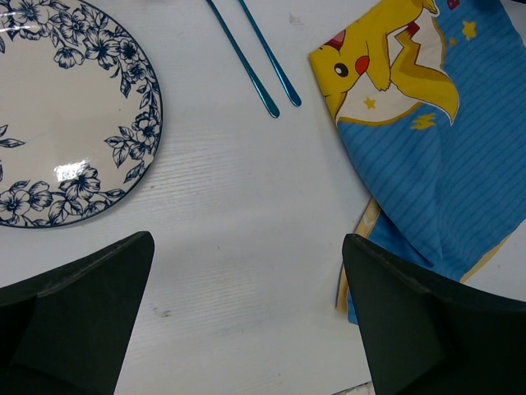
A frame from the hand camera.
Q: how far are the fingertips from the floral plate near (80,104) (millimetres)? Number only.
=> 259
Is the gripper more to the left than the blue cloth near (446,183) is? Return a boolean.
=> True
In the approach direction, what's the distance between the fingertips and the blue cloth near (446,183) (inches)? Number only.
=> 7.7
